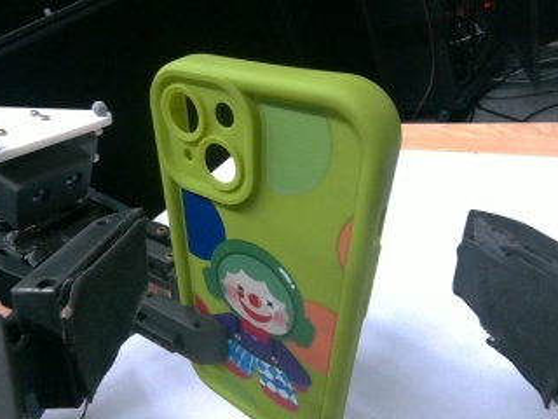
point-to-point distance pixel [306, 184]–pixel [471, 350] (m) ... 0.219
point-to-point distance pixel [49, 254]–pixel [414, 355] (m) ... 0.234
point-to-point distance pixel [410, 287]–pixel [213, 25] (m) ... 1.274
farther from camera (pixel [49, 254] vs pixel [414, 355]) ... pixel [414, 355]
